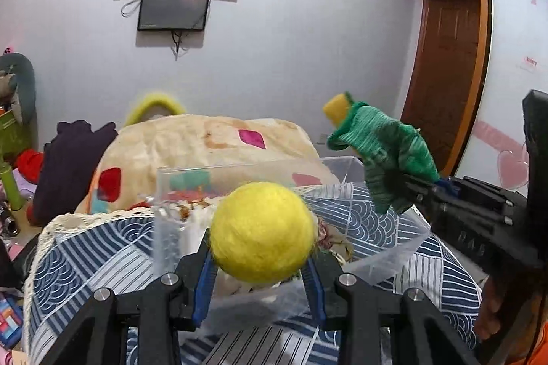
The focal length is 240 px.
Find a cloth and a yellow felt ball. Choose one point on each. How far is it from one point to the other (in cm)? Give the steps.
Cloth: at (387, 143), depth: about 16.0 cm
Yellow felt ball: at (262, 228), depth: about 9.1 cm
Gap across the image: about 10.7 cm
Depth gap = 16.0 - 9.1 = 6.9 cm
Distance = sqrt(gap across the image^2 + depth gap^2) = sqrt(10.7^2 + 6.9^2) = 12.7 cm
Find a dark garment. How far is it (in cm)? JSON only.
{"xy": [73, 154], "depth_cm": 50.8}
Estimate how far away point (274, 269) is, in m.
0.089
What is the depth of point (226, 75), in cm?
137.8
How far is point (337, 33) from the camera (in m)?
1.434
